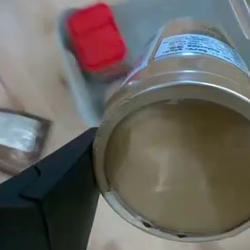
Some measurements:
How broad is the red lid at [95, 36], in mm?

Side to side, the width of the red lid at [95, 36] is about 48 mm.

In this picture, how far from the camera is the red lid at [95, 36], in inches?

Relative to the camera, the red lid at [95, 36] sits at a depth of 11.6 in.

